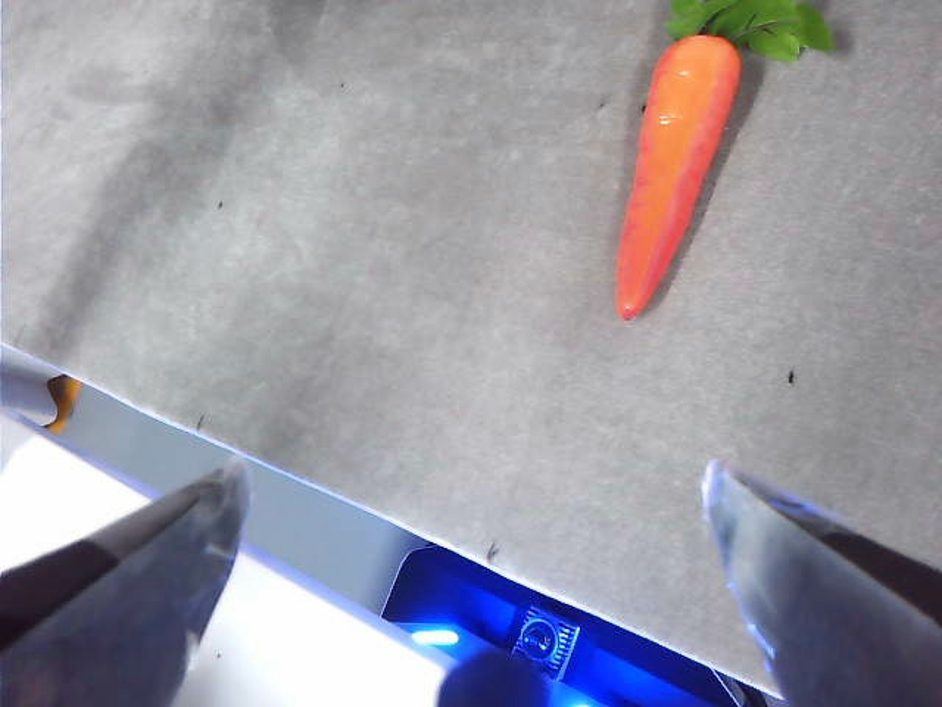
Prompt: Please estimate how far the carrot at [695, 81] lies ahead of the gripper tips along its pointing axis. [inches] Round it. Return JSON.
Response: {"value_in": 9}

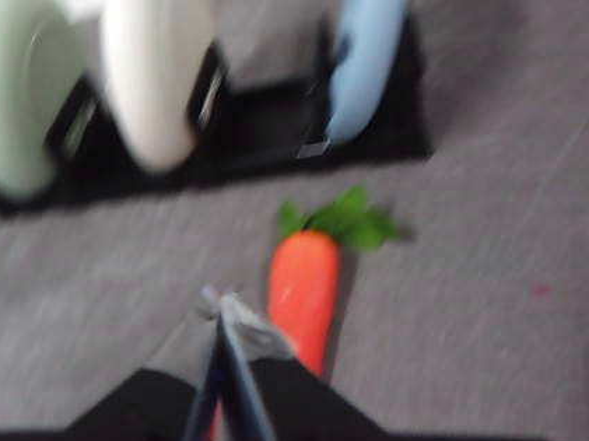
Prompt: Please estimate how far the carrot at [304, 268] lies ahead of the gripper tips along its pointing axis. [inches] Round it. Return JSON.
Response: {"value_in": 9}

